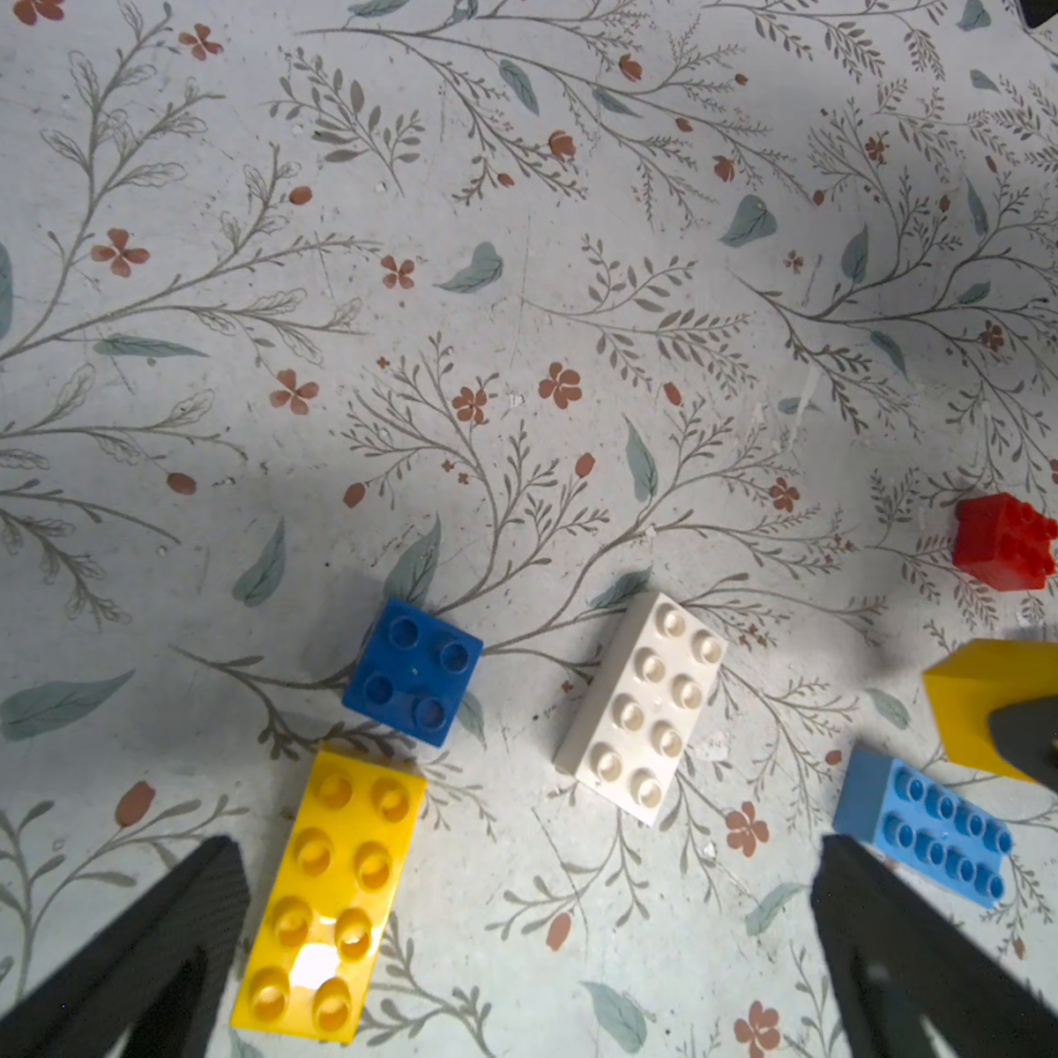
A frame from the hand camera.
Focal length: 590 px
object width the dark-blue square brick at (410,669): 3 centimetres
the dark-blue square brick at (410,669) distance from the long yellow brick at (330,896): 6 centimetres
